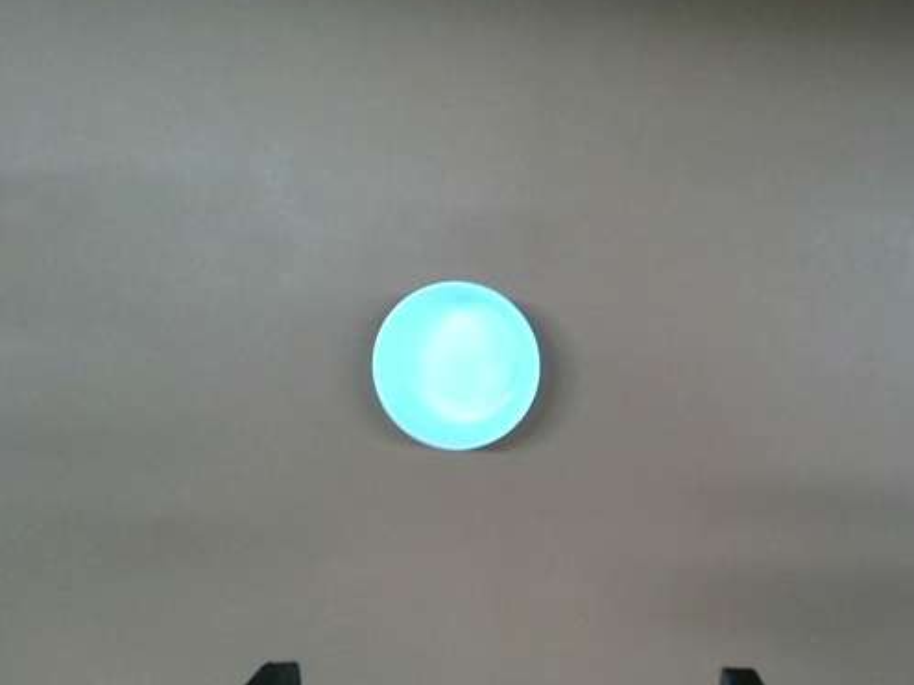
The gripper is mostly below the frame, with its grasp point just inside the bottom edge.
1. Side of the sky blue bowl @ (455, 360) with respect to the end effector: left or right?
left
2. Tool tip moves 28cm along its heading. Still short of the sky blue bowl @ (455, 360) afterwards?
yep
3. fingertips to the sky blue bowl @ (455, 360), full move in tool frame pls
left 6.9cm; up 6.3cm; forward 39.9cm
